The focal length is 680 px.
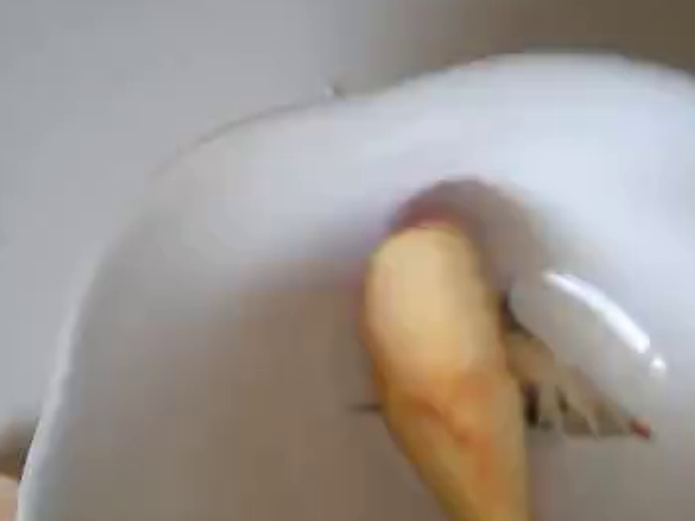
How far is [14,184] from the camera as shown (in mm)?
186

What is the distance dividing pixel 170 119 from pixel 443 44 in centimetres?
7.1

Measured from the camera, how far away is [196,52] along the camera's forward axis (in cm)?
17.7

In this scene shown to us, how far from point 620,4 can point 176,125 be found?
10.9 cm

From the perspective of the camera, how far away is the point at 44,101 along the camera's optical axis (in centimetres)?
18.5

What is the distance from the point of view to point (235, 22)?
0.175 meters

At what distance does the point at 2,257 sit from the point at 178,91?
0.068 metres

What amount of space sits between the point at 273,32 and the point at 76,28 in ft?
0.178

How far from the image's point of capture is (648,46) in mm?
161

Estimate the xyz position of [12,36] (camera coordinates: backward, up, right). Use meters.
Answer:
(-0.185, 0.060, -0.090)

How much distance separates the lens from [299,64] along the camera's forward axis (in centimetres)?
17.3

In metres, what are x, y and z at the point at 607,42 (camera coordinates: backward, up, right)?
(-0.162, 0.049, 0.058)

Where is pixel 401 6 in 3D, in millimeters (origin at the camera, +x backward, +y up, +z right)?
(-169, 60, 13)

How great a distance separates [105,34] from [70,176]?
0.038m

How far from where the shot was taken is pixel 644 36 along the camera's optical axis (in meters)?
0.160

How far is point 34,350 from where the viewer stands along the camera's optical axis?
18.6cm

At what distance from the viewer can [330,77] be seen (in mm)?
172
